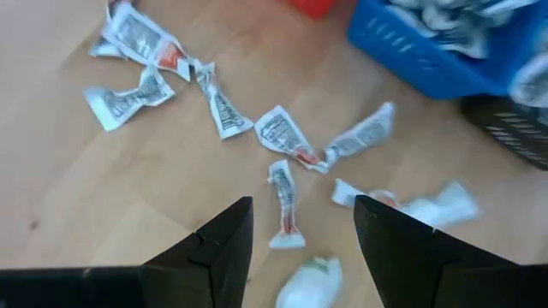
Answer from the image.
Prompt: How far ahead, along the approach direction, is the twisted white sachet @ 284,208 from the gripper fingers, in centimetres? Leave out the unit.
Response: 7.3

